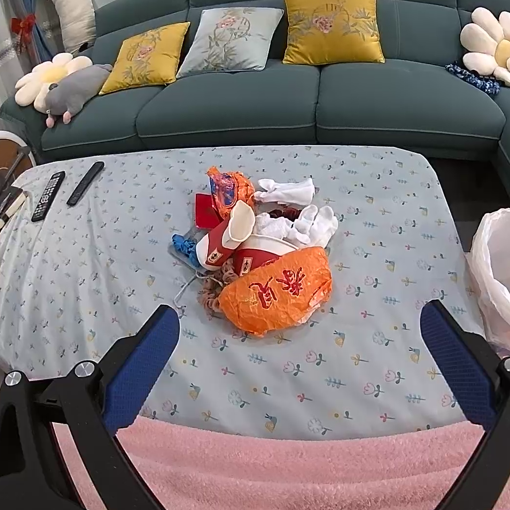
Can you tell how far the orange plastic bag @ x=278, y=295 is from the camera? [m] 0.352 metres
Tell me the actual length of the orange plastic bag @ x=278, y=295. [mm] 141 millimetres
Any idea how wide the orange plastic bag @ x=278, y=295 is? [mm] 83 millimetres
